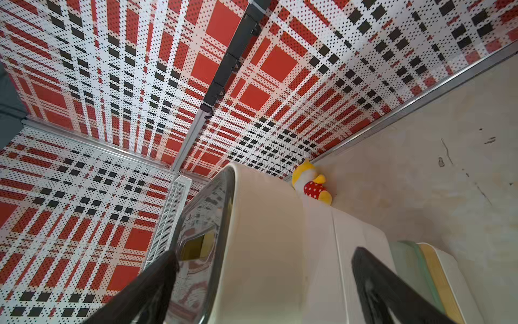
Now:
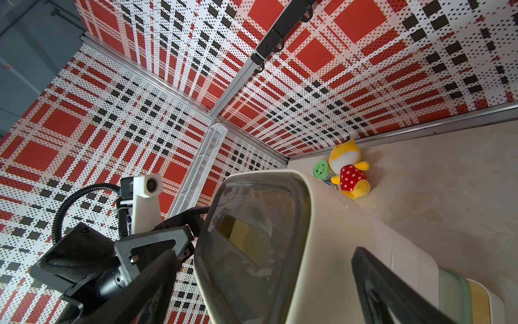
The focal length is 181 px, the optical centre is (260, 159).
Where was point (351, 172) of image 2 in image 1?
[312, 187]
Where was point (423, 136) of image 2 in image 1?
[357, 142]
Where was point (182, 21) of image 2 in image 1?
[132, 89]
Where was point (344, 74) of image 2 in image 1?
[282, 107]
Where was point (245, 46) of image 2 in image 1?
[194, 100]
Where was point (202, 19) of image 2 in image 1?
[150, 84]
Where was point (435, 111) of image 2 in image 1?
[359, 121]
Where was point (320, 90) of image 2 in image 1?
[267, 124]
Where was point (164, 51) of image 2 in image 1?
[117, 118]
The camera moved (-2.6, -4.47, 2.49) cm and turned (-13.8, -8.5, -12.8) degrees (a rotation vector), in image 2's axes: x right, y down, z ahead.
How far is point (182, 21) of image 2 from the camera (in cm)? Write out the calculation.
In image 1: (132, 89)
Lens distortion: small, but non-square pixels can throw off triangulation
Depth ≈ 46.3 cm
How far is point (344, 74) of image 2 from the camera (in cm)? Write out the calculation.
In image 1: (282, 107)
Lens distortion: small, but non-square pixels can throw off triangulation
Depth ≈ 47.4 cm
